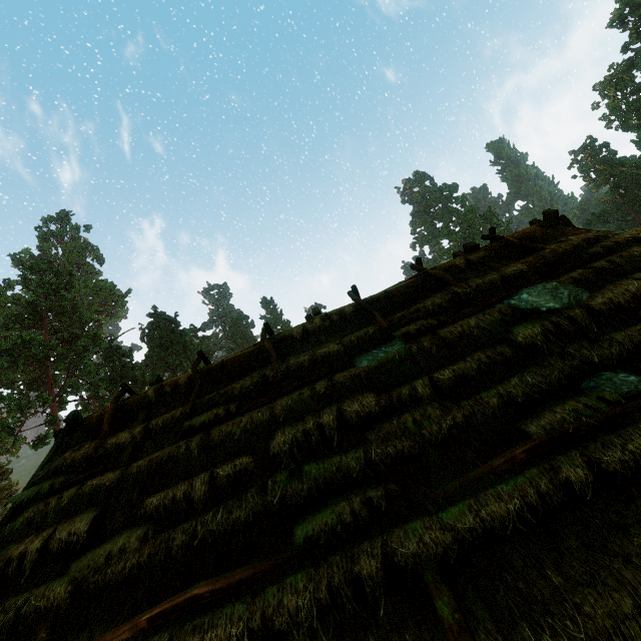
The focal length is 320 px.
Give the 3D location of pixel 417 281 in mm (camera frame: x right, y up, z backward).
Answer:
(2169, 865, -7191)

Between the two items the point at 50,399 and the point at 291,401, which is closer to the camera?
the point at 291,401

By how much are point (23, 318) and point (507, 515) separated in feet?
167

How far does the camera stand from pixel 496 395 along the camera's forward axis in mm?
3842

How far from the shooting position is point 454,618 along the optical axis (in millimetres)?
2307

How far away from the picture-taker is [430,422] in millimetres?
3863

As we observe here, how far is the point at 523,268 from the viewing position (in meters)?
6.19

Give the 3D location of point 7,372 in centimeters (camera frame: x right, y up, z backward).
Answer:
(-3134, -517, -3209)

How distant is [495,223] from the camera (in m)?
68.1

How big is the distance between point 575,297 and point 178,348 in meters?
48.6

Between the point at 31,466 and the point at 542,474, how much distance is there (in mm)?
112276

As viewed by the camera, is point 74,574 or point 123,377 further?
point 123,377

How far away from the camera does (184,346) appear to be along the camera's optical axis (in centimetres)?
4725

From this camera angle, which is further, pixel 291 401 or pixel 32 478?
pixel 32 478

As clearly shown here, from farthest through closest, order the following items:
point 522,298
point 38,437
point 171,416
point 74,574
1. point 38,437
2. point 171,416
3. point 522,298
4. point 74,574

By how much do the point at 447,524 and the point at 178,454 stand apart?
398 centimetres

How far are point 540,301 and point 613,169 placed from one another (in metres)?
80.6

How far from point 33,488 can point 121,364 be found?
1616 inches

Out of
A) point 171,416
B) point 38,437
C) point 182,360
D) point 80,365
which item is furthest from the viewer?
point 182,360

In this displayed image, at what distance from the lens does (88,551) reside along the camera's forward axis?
4.19m

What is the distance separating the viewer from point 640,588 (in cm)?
218

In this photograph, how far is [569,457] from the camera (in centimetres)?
292

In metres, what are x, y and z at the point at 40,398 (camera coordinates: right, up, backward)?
(-28.11, -7.80, -32.19)
